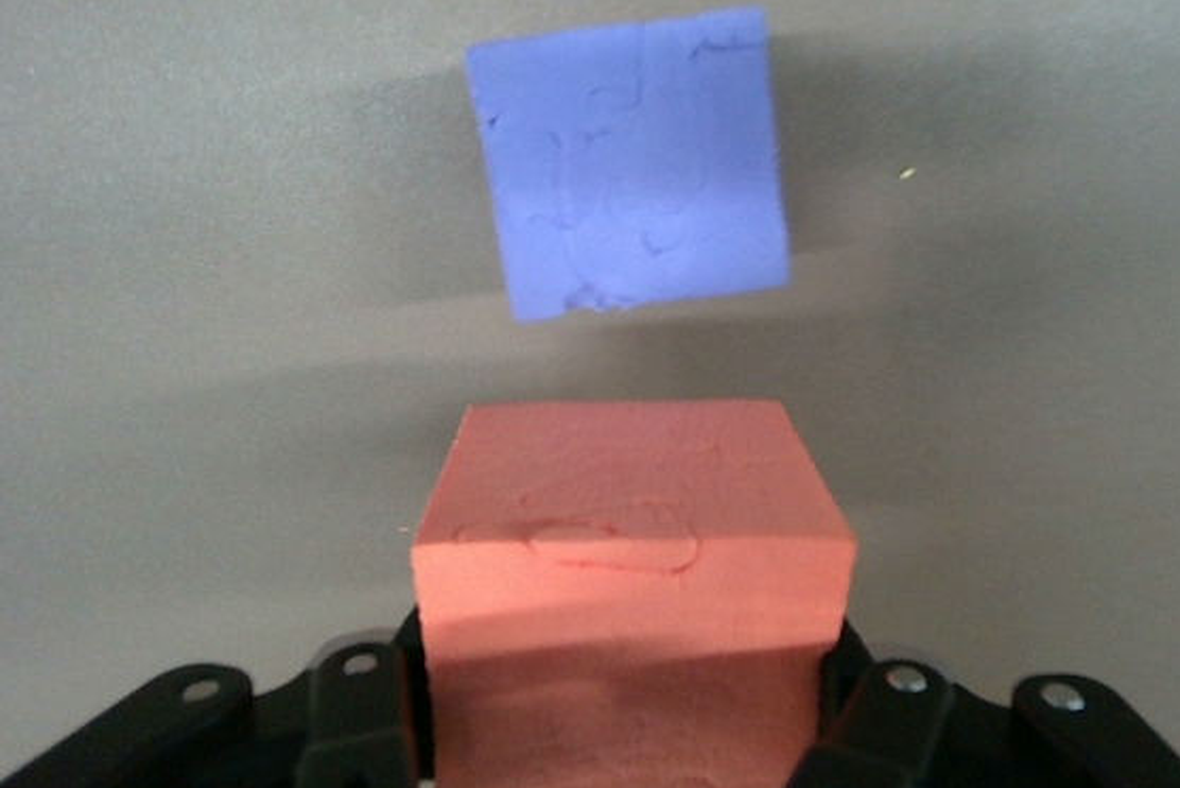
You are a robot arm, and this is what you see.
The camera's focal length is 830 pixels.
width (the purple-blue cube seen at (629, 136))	0.060 m
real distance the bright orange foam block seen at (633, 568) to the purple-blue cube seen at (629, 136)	0.090 m
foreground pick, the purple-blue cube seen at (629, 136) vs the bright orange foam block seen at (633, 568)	The bright orange foam block
